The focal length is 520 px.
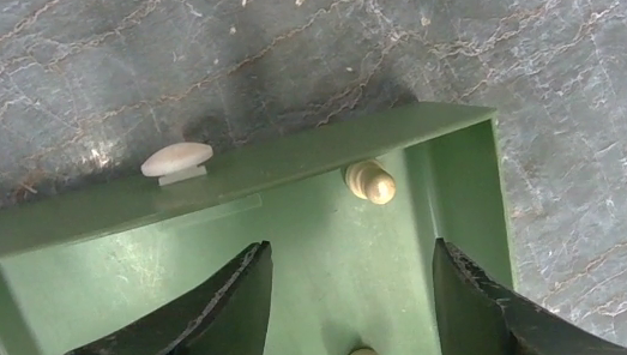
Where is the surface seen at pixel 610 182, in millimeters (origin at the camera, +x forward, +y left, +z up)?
(225, -136, -2)

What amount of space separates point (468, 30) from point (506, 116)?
39 millimetres

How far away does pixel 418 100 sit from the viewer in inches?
8.09

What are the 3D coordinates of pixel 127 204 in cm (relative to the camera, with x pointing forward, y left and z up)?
(15.0, 5.2, -0.8)

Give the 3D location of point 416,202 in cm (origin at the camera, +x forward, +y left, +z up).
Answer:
(21.2, -4.3, -1.0)

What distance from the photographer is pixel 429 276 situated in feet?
0.720

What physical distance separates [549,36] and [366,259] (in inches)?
4.73

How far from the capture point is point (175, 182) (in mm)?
161

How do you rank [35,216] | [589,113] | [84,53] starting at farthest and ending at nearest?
[589,113]
[84,53]
[35,216]

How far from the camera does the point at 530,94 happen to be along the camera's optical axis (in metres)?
0.211

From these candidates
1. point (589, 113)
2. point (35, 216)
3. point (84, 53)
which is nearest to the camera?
point (35, 216)

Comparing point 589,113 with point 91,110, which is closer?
point 91,110

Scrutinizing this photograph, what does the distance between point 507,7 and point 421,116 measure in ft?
0.245

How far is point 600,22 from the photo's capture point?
8.25 inches

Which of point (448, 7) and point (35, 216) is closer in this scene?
point (35, 216)

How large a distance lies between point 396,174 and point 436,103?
35 mm

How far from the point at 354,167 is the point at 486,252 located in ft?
0.191

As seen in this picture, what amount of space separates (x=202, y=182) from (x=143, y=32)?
0.068m

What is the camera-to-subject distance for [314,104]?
0.657 ft

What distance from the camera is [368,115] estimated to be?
201 millimetres

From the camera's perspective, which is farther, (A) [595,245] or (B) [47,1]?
(A) [595,245]

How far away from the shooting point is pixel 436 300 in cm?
13.5

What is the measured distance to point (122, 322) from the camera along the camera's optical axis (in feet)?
0.673
